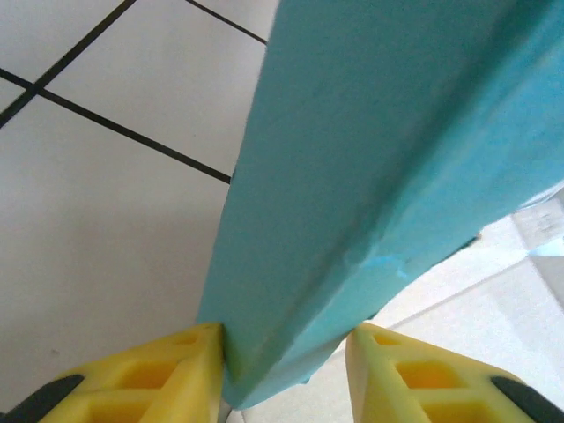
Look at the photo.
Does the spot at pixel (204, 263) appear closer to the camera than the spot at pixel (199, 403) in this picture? nope
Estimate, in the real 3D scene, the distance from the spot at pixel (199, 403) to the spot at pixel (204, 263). 6.4 cm
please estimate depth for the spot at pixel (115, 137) 13.8 cm
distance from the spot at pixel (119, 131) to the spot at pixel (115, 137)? 0.3 cm
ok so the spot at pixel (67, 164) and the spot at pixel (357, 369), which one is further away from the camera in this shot the spot at pixel (67, 164)
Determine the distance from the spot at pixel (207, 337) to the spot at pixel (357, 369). 3.6 cm
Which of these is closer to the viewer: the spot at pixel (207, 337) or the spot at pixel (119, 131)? the spot at pixel (207, 337)
